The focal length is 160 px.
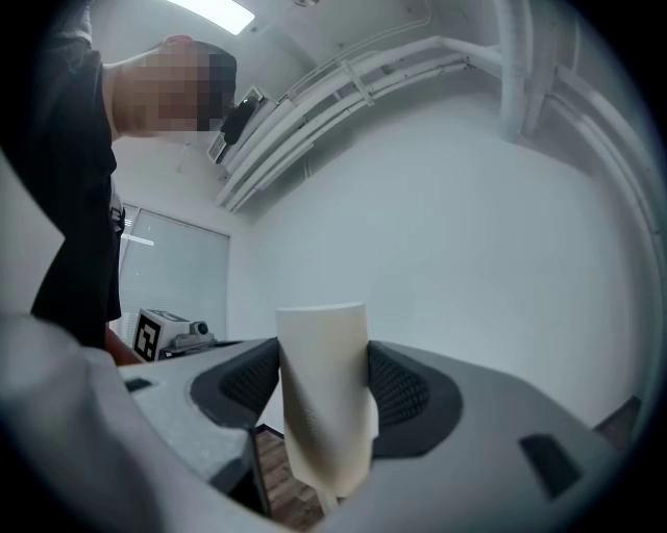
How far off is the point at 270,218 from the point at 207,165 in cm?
116.6

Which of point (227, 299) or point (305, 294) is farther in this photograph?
point (227, 299)

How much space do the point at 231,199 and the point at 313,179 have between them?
3.129ft

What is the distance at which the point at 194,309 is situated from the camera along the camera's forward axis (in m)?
1.11

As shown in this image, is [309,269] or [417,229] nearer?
[417,229]

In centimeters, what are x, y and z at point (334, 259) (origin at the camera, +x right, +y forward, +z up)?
(1.0, 109.3, 4.0)

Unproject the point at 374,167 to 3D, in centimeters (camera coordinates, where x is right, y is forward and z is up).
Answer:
(30.9, 102.8, 72.4)

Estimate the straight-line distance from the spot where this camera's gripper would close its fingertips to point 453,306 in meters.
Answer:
0.83

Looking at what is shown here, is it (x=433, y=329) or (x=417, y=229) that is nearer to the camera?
(x=433, y=329)

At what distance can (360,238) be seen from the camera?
1007mm

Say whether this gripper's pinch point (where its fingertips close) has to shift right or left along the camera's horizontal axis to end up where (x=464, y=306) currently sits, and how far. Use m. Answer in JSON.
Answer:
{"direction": "right", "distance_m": 0.647}

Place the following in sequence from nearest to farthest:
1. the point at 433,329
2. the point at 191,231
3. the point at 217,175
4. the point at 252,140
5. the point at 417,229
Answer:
the point at 433,329
the point at 417,229
the point at 252,140
the point at 191,231
the point at 217,175

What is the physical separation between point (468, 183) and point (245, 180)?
189.1cm

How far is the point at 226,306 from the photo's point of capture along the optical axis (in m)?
1.36

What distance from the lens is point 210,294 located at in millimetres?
1270

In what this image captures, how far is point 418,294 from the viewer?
0.76m

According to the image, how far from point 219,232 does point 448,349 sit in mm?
2150

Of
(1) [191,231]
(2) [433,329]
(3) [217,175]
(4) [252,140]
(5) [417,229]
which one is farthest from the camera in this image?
(3) [217,175]

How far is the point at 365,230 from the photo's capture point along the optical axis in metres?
1.00

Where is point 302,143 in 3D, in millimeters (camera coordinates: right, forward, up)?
(-256, 1145, 1054)

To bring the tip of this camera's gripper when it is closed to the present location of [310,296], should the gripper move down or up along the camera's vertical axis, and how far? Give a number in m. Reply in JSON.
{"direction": "down", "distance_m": 0.178}

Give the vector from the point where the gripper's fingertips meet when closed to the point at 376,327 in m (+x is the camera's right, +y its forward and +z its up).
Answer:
(0.261, 0.748, -0.303)

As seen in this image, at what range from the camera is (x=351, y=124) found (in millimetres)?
1238

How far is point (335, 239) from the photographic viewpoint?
3.666ft

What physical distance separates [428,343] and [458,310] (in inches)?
8.61

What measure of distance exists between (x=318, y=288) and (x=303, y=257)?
0.30 m

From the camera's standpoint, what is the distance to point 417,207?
0.83m
